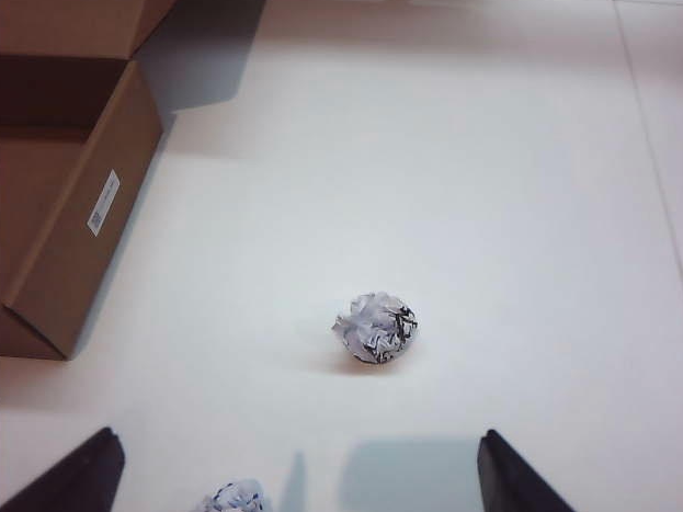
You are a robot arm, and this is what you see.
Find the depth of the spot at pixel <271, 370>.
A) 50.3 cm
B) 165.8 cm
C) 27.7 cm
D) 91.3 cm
C

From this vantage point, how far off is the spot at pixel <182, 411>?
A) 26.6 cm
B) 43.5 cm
A

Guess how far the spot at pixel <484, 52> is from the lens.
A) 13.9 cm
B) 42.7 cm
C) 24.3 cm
B

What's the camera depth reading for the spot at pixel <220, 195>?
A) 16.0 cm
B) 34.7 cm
B

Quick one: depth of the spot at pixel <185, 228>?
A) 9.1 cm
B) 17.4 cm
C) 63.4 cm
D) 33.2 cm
D

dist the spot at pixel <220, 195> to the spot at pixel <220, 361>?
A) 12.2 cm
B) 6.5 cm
A

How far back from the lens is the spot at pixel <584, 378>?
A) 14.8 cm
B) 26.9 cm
B

